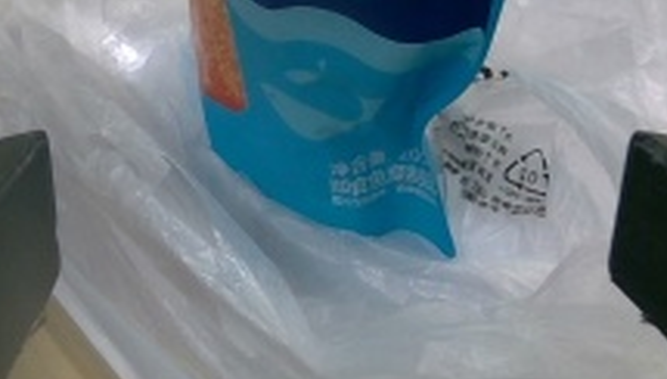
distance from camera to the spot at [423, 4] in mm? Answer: 156 mm
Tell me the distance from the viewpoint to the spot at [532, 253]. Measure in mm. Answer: 214 mm
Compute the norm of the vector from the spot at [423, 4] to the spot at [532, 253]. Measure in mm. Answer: 94 mm
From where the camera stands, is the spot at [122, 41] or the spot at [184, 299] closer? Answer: the spot at [184, 299]
